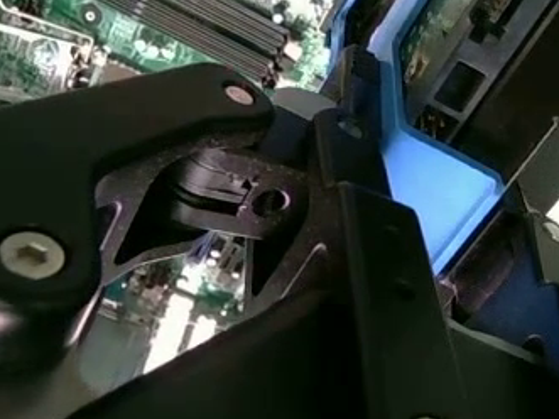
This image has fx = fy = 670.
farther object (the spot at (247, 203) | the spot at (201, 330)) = the spot at (201, 330)
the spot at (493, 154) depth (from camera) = 13.9cm
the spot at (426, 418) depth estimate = 6.7cm
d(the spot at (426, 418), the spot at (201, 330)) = 41.1cm
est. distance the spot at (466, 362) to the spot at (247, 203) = 4.3cm
